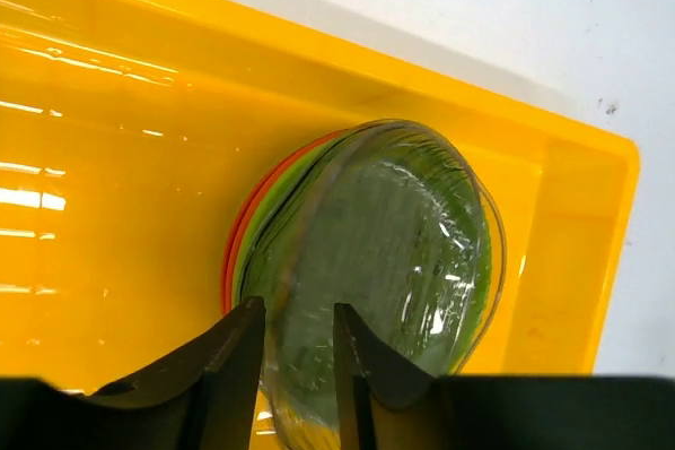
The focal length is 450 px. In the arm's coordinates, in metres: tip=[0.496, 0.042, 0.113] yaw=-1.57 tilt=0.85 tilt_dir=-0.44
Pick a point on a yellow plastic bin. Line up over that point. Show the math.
Yellow plastic bin: pixel (124, 111)
Where the gripper would land: (260, 289)
Error right in the picture ≈ -0.046 m
Error up in the picture ≈ 0.075 m
Picture right, in the arm's axes = (cos(yaw), sin(yaw)) = (cos(-1.57), sin(-1.57)) = (0.001, -1.000)
Picture up, in the arm's axes = (-sin(yaw), cos(yaw)) = (1.000, 0.001)
Move = error right · picture right + error up · picture up = -0.046 · (0.001, -1.000) + 0.075 · (1.000, 0.001) = (0.075, 0.046) m
Goal = tip + move = (0.496, 0.042) + (0.075, 0.046) = (0.571, 0.088) m
Length of the move = √(0.075² + 0.046²) = 0.088 m
Lined up before the move (within 0.02 m)? 0.088 ≥ 0.02, so no
